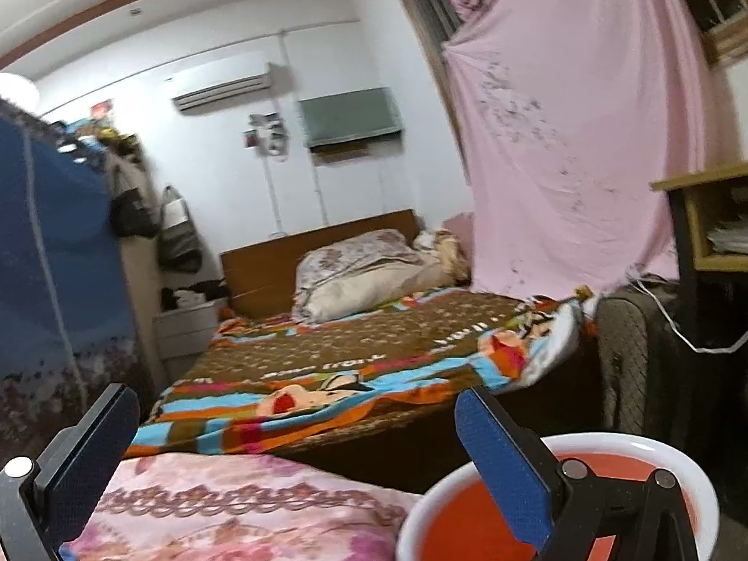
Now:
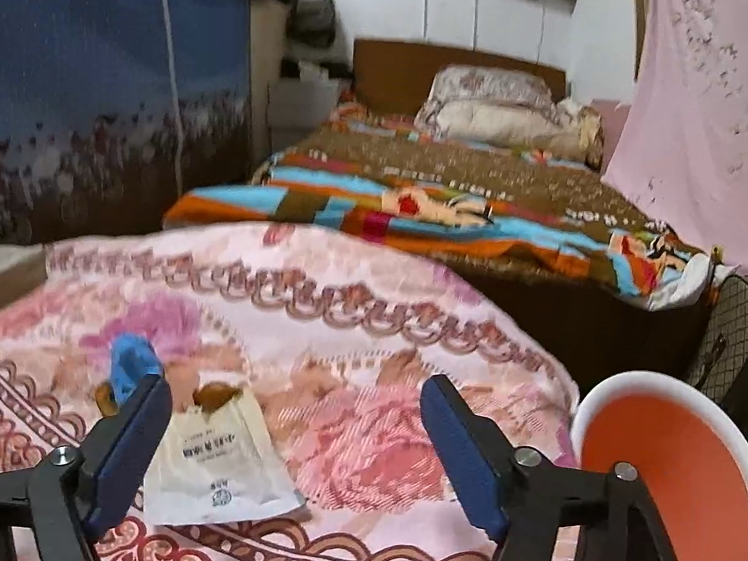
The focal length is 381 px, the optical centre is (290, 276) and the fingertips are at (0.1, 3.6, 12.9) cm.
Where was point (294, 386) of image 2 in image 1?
[157, 556]
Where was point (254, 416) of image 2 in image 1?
out of view
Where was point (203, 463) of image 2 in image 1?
out of view
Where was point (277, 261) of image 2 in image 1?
[144, 483]
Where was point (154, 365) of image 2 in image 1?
[72, 557]
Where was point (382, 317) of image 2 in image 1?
[214, 503]
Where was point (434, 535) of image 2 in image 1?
out of view
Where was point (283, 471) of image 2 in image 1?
out of view
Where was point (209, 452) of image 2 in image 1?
out of view
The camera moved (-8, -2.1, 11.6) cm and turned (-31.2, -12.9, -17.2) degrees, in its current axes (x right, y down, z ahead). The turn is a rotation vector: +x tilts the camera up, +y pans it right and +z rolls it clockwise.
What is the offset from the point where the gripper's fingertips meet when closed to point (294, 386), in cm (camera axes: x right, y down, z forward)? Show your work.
In image 1: (157, 556)
Lens distortion: too large to triangulate
Depth by eye ~ 19.2 cm
Right of the camera ~ 0.2 cm
Down from the camera ~ 5.7 cm
From the fingertips = (right, down, depth) - fingertips = (0.2, 5.7, 19.2) - (0.1, 3.6, 12.9) = (0.1, 2.1, 6.3) cm
Would closing now pinch that exact spot? no
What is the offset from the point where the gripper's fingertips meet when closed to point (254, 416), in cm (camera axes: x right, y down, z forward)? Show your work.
In image 1: out of view, so can't triangulate
Depth by eye ~ 16.4 cm
Right of the camera ~ -1.6 cm
Down from the camera ~ 6.3 cm
From the fingertips = (right, down, depth) - fingertips = (-1.6, 6.3, 16.4) - (0.1, 3.6, 12.9) = (-1.7, 2.7, 3.5) cm
Would closing now pinch that exact spot? no
